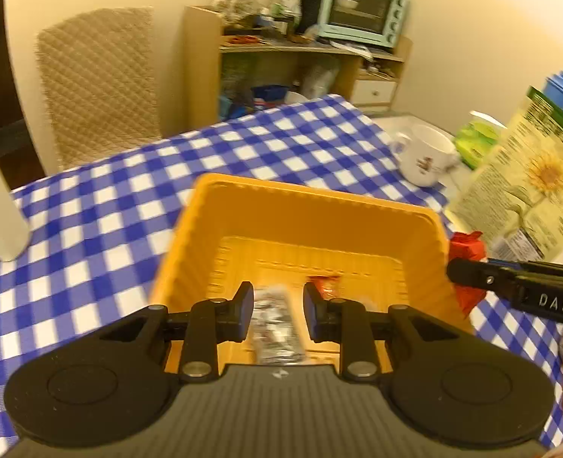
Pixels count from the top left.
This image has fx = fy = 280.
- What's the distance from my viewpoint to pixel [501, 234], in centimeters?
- around 32.9 centimeters
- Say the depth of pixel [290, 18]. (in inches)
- around 32.5 inches
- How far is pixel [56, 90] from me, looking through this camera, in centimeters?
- around 63.3 centimeters
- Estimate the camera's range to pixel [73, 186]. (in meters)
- around 0.327 meters
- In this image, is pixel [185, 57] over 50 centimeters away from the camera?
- yes
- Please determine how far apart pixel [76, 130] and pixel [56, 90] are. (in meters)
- around 0.181 meters
